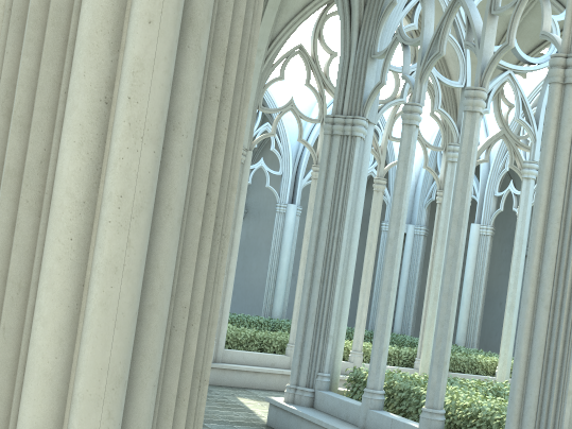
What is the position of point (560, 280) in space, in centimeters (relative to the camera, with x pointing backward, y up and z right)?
(-763, -55, 227)

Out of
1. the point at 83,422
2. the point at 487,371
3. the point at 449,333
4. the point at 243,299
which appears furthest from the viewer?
the point at 243,299

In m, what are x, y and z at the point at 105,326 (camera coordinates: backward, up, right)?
(-2.26, -0.27, -0.43)

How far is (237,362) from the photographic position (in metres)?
16.4

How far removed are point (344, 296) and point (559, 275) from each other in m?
4.69

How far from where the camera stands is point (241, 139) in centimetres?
270

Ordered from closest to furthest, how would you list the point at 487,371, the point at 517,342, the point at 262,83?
1. the point at 517,342
2. the point at 262,83
3. the point at 487,371

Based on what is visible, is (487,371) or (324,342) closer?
(324,342)

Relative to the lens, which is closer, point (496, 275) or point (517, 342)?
point (517, 342)

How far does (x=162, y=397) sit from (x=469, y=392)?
805 centimetres

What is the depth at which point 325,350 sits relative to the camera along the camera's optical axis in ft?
38.5

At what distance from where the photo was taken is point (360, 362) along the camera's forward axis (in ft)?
56.7

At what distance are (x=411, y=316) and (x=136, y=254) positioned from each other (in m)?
24.7

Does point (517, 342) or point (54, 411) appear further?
point (517, 342)

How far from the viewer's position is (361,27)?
12.1 m

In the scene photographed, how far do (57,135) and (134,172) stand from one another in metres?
0.24

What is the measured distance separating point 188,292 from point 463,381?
9.60 meters

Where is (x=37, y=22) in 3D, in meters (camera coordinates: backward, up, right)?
(-2.43, 0.48, -0.62)

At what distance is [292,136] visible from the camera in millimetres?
26535

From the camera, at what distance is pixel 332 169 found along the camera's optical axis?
12.0 m

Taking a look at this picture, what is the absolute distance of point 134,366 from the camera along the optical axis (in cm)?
236

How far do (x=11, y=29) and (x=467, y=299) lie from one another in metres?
22.0

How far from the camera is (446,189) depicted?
12.8 meters
